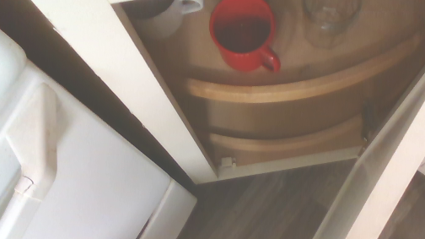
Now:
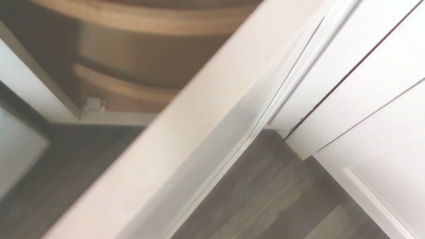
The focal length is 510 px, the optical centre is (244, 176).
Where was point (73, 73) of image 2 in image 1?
[210, 142]
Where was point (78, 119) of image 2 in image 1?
[217, 177]
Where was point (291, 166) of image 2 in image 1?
hidden
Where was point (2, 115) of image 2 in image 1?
[174, 184]
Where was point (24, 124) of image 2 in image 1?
[185, 189]
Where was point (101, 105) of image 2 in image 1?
[232, 163]
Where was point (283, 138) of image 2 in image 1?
hidden
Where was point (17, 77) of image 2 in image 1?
[186, 154]
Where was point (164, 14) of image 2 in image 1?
[298, 86]
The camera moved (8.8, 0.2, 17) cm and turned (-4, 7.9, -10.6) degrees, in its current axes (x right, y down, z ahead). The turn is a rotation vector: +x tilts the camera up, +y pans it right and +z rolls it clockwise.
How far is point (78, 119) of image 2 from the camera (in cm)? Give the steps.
In image 1: (217, 177)
Lens distortion: small
Corrected for the turn = (217, 177) rotated by (4, -7.9, 10.6) degrees = (149, 130)
Shift in x = 149 - 78 = 71 px
Pixels from centre = 149 - 244 = -95 px
Depth = (focal length * move right - pixels from centre * move ahead) / shift = (510 * 8.8 - (-95) * 17) / 71 = (4488 - (-1615)) / 71 = 6103 / 71 = 86.0 cm
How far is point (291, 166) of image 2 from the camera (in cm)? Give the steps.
In image 1: hidden, so can't triangulate
Estimated depth ~ 100.8 cm
